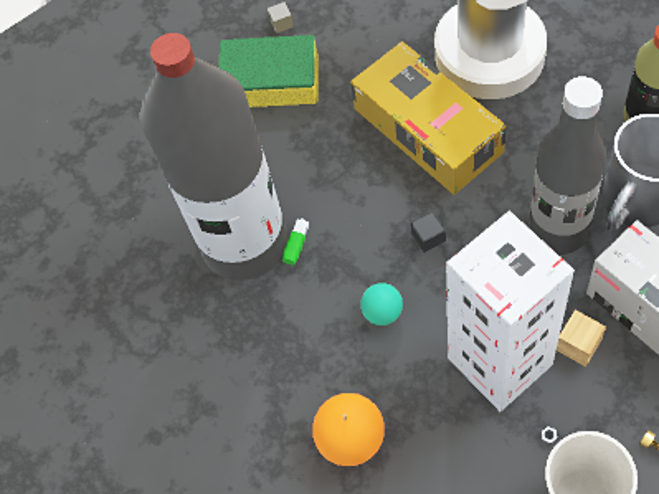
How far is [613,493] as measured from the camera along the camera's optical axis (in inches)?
34.54

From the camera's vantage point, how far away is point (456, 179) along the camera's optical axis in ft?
3.363

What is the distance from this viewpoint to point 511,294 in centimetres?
77.3

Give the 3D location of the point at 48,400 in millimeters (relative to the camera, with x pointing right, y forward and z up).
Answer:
(-262, 996, -143)

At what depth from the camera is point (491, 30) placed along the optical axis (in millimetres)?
1032

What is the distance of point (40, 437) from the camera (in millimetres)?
981

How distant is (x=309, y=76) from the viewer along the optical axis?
1.092 metres

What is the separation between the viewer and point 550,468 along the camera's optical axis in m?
0.844

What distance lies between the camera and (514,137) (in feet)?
3.523

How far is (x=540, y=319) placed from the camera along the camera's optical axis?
31.96 inches
